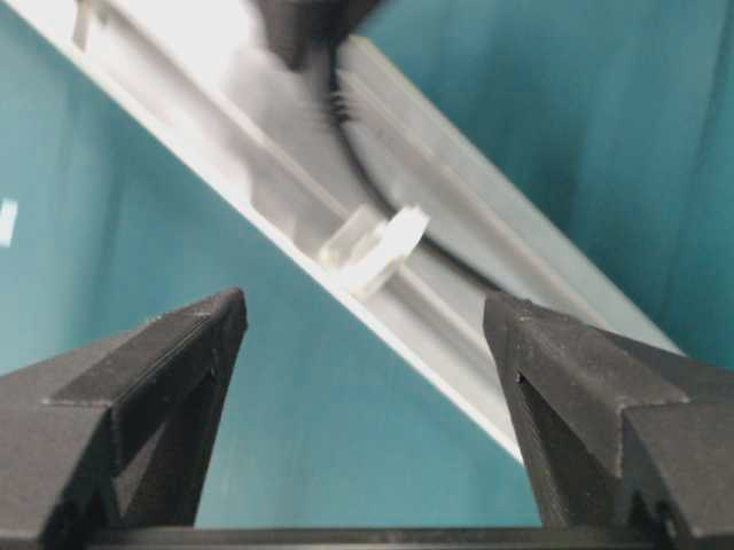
Is the surface at column 658, row 364 less than 150 millimeters away from where the picture was taken? Answer yes or no. yes
Is the surface at column 447, row 68 less than 500 millimeters away from where the picture was taken? Answer yes or no. yes
Is the surface at column 148, row 76 less than 400 millimeters away from where the picture was taken? Answer yes or no. yes
Is the surface at column 118, row 418 less than 200 millimeters away from where the picture was taken? Answer yes or no. yes
Is the surface at column 473, row 151 less than 600 millimeters away from where the picture was taken? Answer yes or no. yes
Is the surface at column 71, row 322 less than 400 millimeters away from where the picture was taken? Answer yes or no. yes
how far away is the surface at column 454, row 227 from the camera in this shot
Give it in millimeters. Leave out the unit. 234
